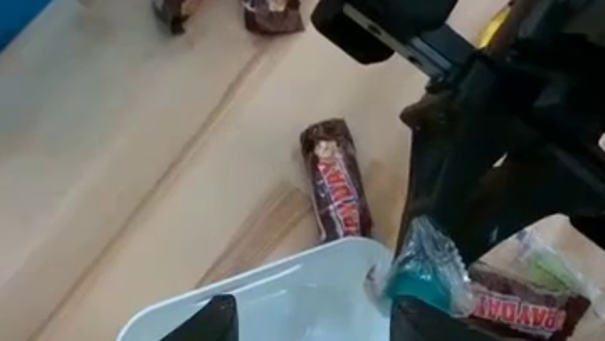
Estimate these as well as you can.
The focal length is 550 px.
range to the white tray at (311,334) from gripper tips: 21.1 cm
